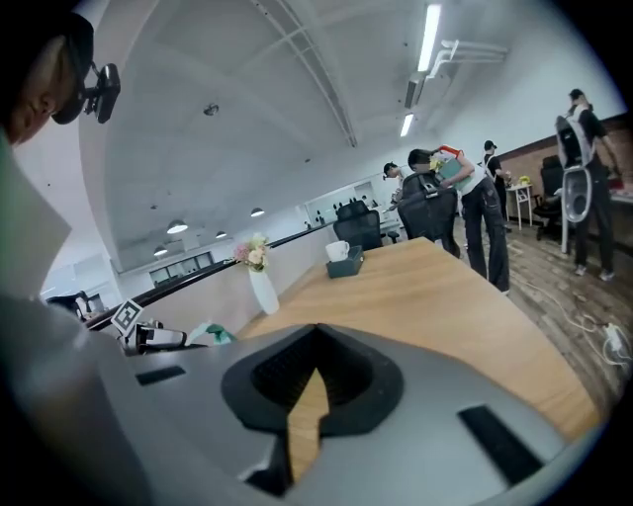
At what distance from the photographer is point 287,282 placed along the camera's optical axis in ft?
2.660

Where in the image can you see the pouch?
[212,330]

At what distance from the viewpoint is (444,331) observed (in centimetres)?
21.9

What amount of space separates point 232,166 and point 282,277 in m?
4.185

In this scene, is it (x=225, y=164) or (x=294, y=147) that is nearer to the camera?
(x=225, y=164)

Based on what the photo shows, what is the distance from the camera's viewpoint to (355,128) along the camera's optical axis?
11.646 ft

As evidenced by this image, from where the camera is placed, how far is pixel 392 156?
4241mm

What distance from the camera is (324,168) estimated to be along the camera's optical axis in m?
4.888

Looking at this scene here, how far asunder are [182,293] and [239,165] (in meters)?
4.411

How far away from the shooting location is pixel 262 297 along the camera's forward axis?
0.541 meters

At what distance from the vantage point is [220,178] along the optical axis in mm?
3687

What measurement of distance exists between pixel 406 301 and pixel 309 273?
2.111ft

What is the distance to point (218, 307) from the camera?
435 mm

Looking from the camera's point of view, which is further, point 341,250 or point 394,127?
point 394,127

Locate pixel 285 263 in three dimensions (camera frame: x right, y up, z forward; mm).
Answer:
(-174, -84, 830)

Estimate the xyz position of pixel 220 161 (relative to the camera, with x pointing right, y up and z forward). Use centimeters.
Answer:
(-242.0, 219.9, 306.9)

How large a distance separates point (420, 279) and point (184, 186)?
5.176 meters
